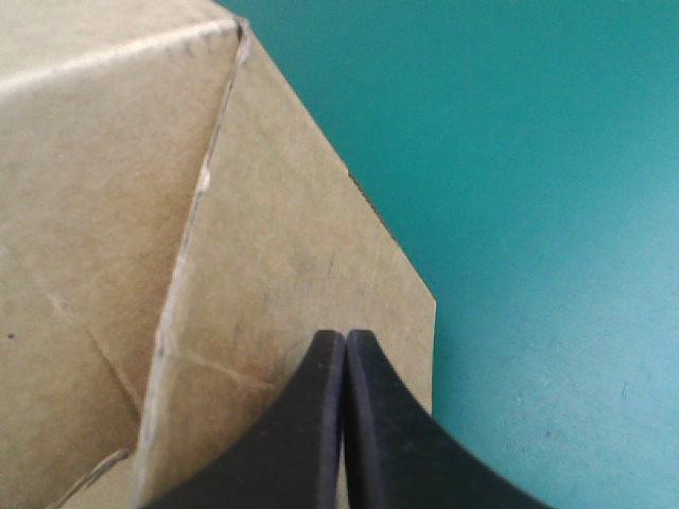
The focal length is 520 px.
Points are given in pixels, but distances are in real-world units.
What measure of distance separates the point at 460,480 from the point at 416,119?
33.1cm

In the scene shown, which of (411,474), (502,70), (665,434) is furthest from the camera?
(502,70)

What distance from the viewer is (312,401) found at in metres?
0.09

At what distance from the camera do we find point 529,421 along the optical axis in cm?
26.2

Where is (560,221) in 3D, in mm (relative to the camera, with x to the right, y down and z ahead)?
(128, -5, 303)

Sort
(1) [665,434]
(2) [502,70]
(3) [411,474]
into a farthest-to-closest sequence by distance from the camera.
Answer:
1. (2) [502,70]
2. (1) [665,434]
3. (3) [411,474]

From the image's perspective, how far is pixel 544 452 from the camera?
0.25m

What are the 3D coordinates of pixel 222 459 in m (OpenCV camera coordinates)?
(-0.015, 0.030, 0.070)

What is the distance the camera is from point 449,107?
0.37 meters

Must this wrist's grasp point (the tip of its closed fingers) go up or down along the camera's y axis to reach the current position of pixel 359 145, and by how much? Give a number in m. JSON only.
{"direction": "up", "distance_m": 0.094}

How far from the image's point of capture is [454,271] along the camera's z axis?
31.3 centimetres

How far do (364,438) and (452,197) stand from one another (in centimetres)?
27.3

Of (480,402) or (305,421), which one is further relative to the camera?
(480,402)

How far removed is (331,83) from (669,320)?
286mm

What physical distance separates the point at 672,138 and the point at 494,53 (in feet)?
0.43

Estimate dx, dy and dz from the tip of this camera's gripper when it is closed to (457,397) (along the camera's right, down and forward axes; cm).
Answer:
(6.2, 5.7, 15.8)

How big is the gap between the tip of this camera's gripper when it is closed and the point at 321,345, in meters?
0.02

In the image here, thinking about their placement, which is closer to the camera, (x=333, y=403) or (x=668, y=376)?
(x=333, y=403)

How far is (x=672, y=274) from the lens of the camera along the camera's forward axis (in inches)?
10.50

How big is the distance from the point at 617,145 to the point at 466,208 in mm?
93

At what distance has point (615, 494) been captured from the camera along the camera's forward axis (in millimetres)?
235

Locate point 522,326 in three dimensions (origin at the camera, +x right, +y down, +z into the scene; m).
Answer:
(0.099, 0.052, 0.285)

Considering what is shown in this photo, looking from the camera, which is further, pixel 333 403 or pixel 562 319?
pixel 562 319

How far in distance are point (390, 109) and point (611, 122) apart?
146 mm

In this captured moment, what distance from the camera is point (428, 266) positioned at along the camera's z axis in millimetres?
322

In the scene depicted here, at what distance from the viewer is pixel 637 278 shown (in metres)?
0.27

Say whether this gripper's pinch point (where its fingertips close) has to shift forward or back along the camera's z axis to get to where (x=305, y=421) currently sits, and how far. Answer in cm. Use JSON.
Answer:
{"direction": "back", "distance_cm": 4.2}
